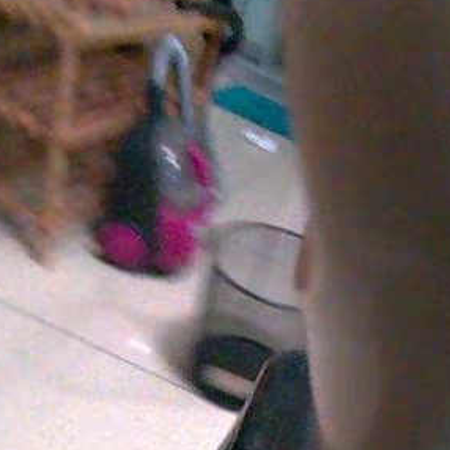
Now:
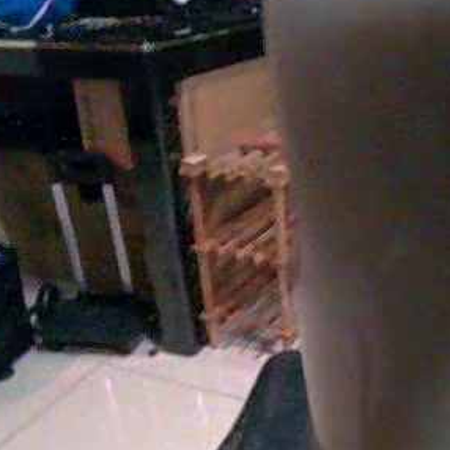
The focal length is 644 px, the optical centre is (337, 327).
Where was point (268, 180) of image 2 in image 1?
[57, 28]
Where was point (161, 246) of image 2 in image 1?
out of view
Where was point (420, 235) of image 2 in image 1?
on the gripper
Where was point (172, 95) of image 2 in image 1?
out of view
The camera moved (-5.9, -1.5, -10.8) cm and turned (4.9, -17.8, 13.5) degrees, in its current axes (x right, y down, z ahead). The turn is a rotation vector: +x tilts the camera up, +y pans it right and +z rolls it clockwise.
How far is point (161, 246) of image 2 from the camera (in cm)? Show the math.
Same point in image 1: out of view, so can't triangulate
Estimated depth ≈ 131.9 cm
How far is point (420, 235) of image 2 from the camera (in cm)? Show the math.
Same point in image 1: it moves with the camera, so can't triangulate
Estimated depth ≈ 5.0 cm
